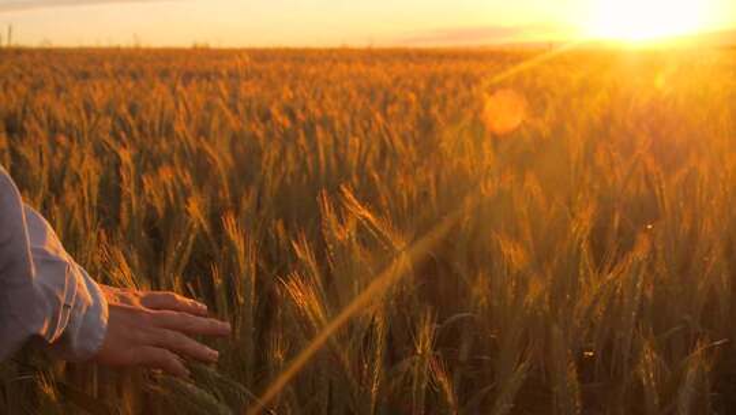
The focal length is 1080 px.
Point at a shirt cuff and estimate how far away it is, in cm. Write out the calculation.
Location: (83, 320)
Opposite edges: (77, 361), (86, 272)
Size in pixels = sqrt((86 - 77)^2 + (361 - 272)^2) = 89 px
Physical size ≈ 11.5 cm
Distance = focal length * physical size / size in pixels = 1080 * 11.5 / 89 = 139.6 cm
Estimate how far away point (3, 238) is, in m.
1.293
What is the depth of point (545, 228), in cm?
179.8
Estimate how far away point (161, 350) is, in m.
1.408
